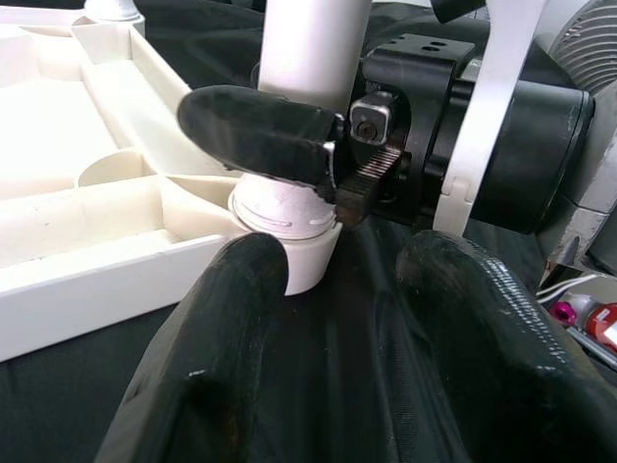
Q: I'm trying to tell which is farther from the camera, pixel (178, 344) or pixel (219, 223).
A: Pixel (219, 223)
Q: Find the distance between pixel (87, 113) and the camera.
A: 24.7 cm
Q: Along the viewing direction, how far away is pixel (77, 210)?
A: 16.5 cm
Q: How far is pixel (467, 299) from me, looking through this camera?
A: 6.9 cm
